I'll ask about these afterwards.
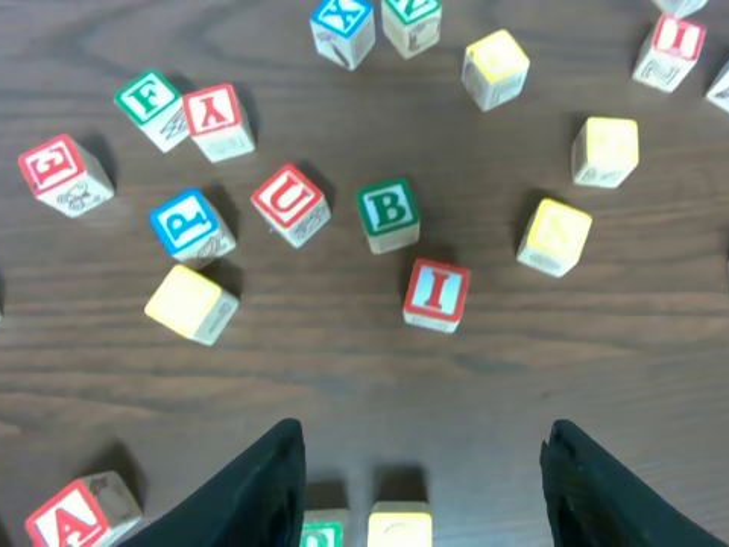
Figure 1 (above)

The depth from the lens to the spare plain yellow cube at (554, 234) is 27.0 cm.
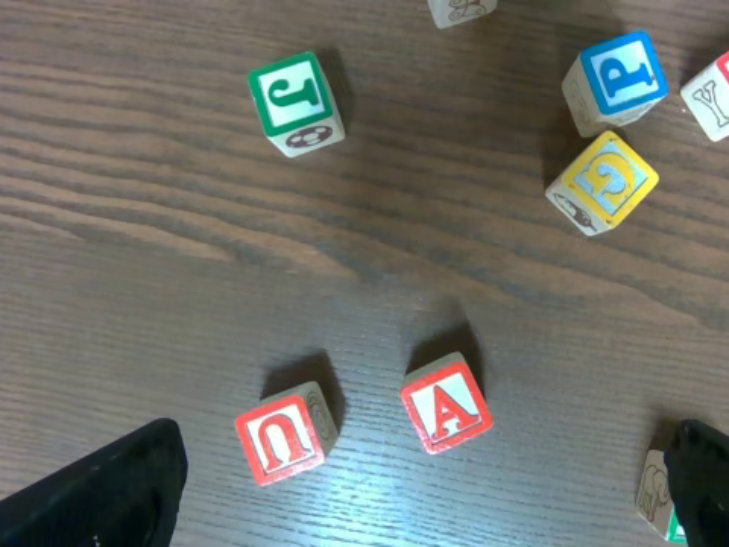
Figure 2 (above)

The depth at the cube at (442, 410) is 19.8 cm.
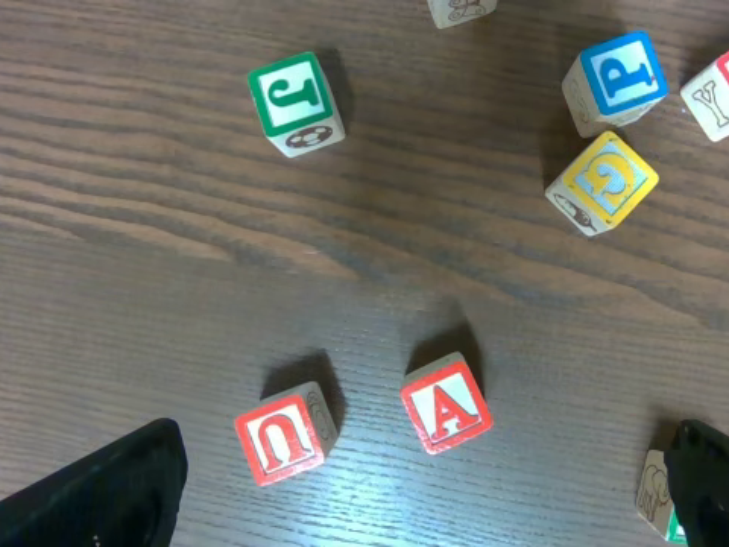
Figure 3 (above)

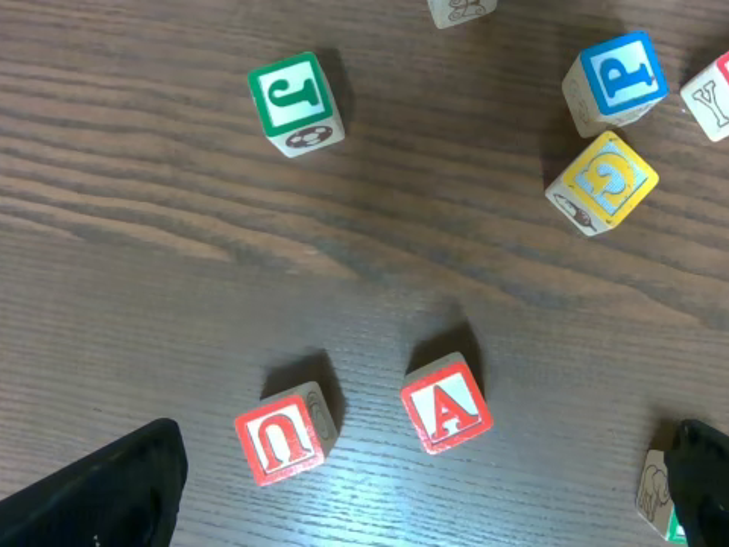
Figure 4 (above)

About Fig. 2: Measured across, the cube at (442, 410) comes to 3.1 cm.
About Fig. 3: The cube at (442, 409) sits 19.8 cm from the camera.
